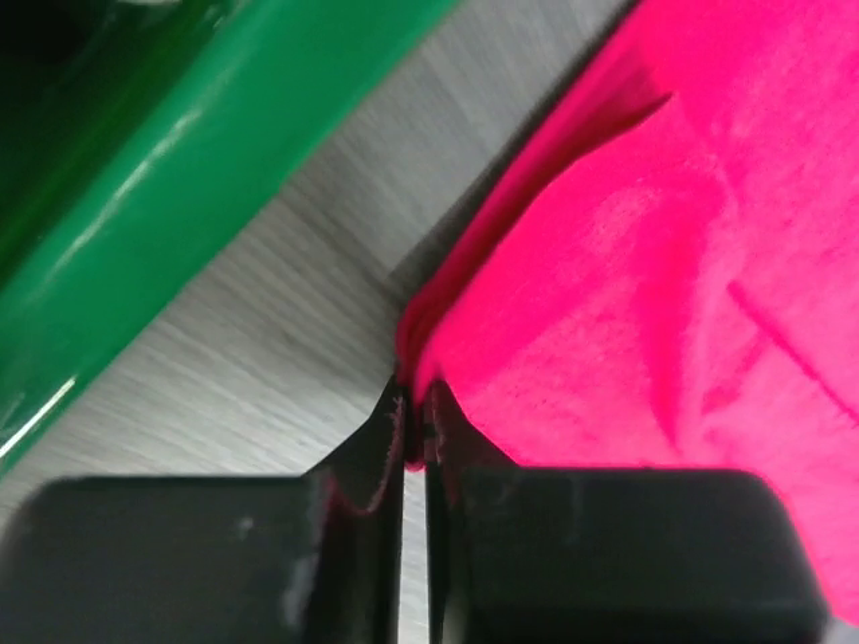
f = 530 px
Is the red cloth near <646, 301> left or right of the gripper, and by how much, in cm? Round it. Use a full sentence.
Measured sideways from the fingers, the position of the red cloth near <646, 301> is 7 centimeters to the right.
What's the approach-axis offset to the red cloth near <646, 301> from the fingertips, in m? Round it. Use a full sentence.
Projected onto the approach axis, the distance from the fingertips to the red cloth near <646, 301> comes to 0.02 meters.
